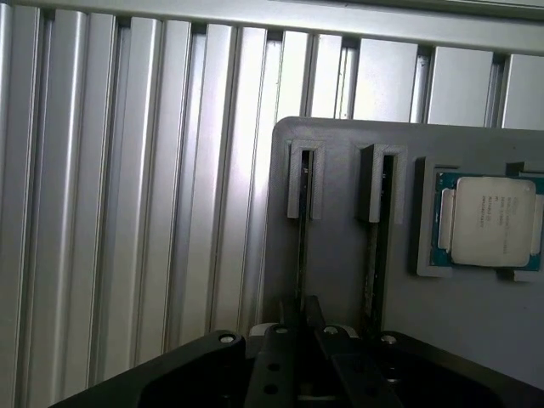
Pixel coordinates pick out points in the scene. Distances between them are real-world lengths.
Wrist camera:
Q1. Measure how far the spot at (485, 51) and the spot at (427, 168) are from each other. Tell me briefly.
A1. Best guess: 7.6 centimetres.

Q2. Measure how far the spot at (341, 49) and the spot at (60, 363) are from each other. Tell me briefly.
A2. Best guess: 22.7 centimetres.

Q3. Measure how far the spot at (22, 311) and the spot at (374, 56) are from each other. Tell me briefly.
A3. Best guess: 23.3 centimetres.

